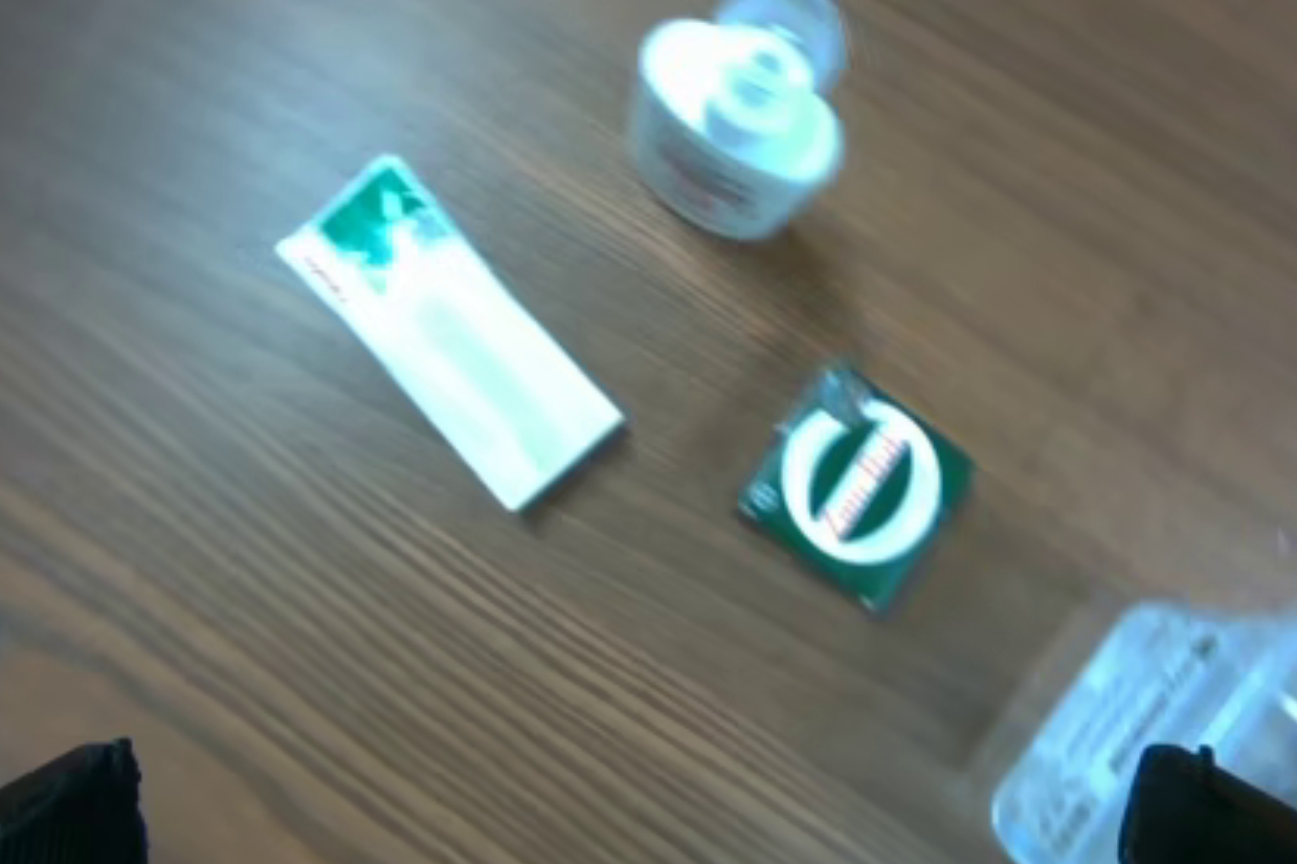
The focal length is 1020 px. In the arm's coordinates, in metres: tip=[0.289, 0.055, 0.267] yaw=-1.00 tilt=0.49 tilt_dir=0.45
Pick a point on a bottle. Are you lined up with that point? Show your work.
Bottle: at (739, 146)
Spot straight below the gripper: (587, 553)
Error right in the picture ≈ 0.039 m
Error up in the picture ≈ 0.121 m
Picture right, in the arm's axes = (cos(yaw), sin(yaw)) = (cos(-1.00), sin(-1.00)) = (0.540, -0.841)
Picture up, in the arm's axes = (-sin(yaw), cos(yaw)) = (0.841, 0.540)
Move = error right × picture right + error up × picture up = 0.039 × (0.540, -0.841) + 0.121 × (0.841, 0.540) = (0.123, 0.033) m
Target = tip + move = (0.289, 0.055) + (0.123, 0.033) = (0.412, 0.088) m
Length of the move = √(0.123² + 0.033²) = 0.127 m
Lined up (within 0.02 m)? 0.127 ≥ 0.02, so no
